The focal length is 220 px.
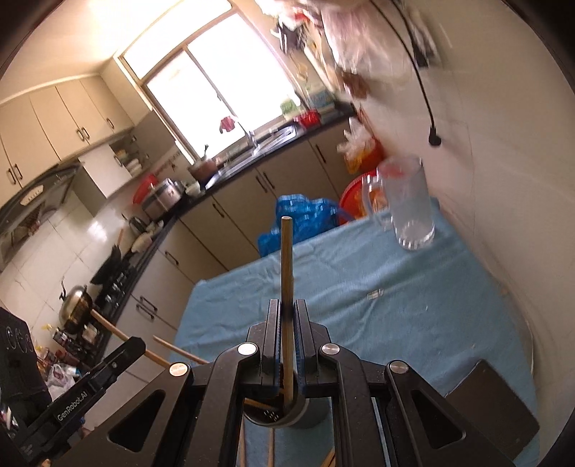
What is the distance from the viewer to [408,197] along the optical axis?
30.1 centimetres

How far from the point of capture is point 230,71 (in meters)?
1.376

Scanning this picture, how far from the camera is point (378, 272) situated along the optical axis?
36.4 cm

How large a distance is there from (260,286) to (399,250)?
314 millimetres

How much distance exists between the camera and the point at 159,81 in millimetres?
1361

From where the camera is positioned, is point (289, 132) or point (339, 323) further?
point (289, 132)

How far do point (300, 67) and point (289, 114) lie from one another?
43.0 cm

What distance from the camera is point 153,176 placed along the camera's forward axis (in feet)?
5.734

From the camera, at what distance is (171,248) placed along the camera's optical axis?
54.72 inches

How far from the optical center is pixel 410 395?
4.9 cm

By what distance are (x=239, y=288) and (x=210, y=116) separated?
5.787 ft

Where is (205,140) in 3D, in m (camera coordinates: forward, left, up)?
(1.776, 0.722, 0.991)

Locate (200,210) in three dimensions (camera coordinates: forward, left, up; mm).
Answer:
(1510, 602, 274)

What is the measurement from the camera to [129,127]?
56.97 inches

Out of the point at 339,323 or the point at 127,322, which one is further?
the point at 127,322

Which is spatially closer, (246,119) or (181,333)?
(181,333)

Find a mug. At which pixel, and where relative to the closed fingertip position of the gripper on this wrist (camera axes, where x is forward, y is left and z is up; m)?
[408, 204], offset (0.182, -0.200, 0.107)

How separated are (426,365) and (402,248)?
0.731 ft
